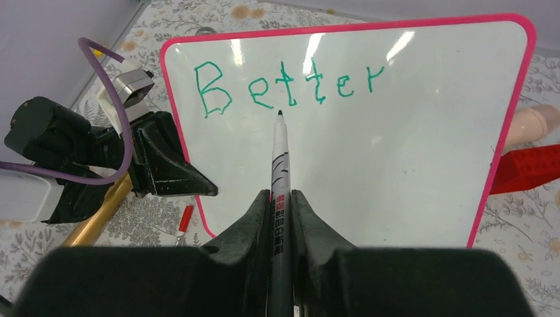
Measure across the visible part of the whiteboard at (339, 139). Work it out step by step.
Actual size ≈ 34.9 cm
Edge pixels: (183, 150), (506, 129)
Size in the image = sqrt((506 - 183)^2 + (150 - 129)^2) = 324 px
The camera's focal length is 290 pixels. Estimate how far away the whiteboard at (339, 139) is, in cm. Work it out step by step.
Depth = focal length * actual size / size in the image = 290 * 34.9 / 324 = 31.2 cm
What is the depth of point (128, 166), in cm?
32.5
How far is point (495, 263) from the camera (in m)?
0.032
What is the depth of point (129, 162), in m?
0.330
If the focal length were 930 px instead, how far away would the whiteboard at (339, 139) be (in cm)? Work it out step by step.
Depth = focal length * actual size / size in the image = 930 * 34.9 / 324 = 100.2 cm
